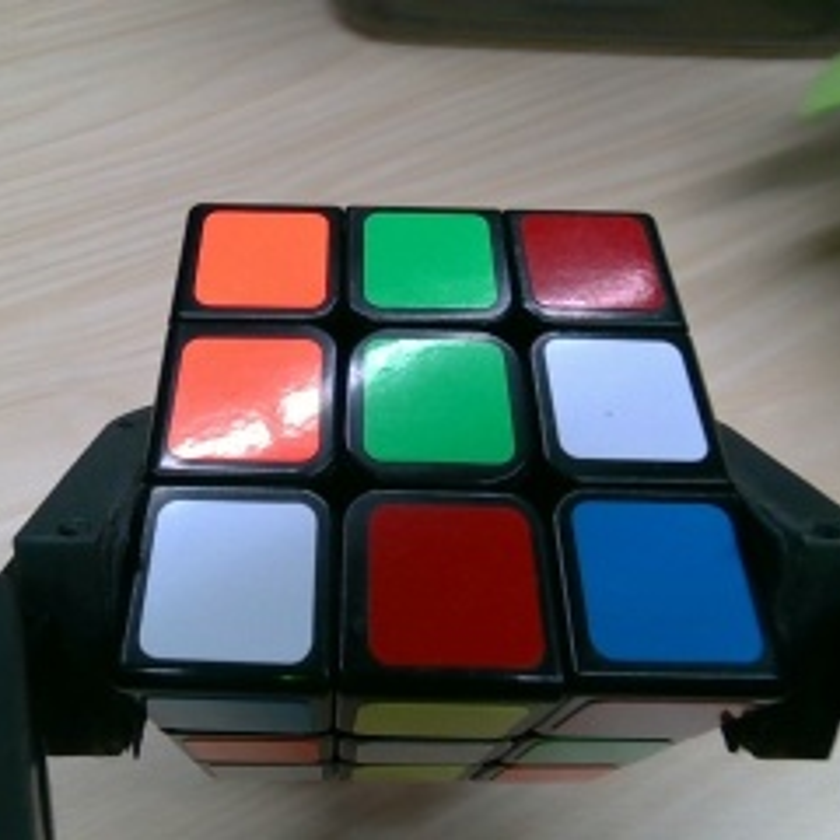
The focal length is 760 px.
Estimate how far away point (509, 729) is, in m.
0.066
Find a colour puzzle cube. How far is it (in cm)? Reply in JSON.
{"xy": [449, 600], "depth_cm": 6.0}
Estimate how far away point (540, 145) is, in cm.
23.3
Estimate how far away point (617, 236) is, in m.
0.081
